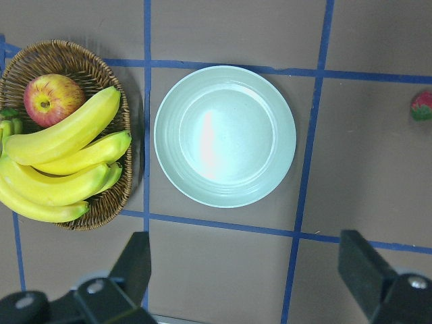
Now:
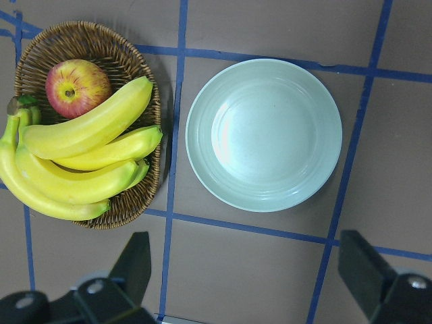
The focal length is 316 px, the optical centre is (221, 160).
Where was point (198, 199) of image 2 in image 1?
[171, 199]
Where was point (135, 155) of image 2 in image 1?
[107, 158]
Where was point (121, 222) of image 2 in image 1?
[100, 223]
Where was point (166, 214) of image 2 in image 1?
[143, 214]
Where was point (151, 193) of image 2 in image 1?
[125, 194]
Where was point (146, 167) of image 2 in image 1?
[119, 169]
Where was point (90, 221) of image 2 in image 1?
[71, 222]
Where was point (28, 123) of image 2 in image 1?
[10, 134]
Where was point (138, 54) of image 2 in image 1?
[106, 66]
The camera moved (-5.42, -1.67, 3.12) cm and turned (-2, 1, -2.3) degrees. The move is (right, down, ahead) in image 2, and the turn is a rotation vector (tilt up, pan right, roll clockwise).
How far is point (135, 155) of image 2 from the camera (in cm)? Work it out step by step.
Same point in image 1: (107, 158)
Lens distortion: small
With the camera's turn undone = (107, 158) rotated by (2, -1, 2.3) degrees = (101, 142)
Parallax in x = 101 - 135 = -34 px
Pixels from centre = 101 - 221 = -120 px
Depth = (focal length * move right - pixels from centre * move ahead) / parallax = (316 * (-5.42) - (-120) * 3.12) / (-34) = (-1712.72 - (-374.4)) / (-34) = -1338.32 / (-34) = 39.4 cm
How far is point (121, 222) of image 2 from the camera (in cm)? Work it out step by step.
Same point in image 1: (100, 223)
Lens distortion: small
With the camera's turn undone = (100, 223) rotated by (2, -1, 2.3) degrees = (92, 207)
Parallax in x = 92 - 121 = -29 px
Pixels from centre = 92 - 221 = -129 px
Depth = (focal length * move right - pixels from centre * move ahead) / parallax = (316 * (-5.42) - (-129) * 3.12) / (-29) = (-1712.72 - (-402.48)) / (-29) = -1310.24 / (-29) = 45.2 cm
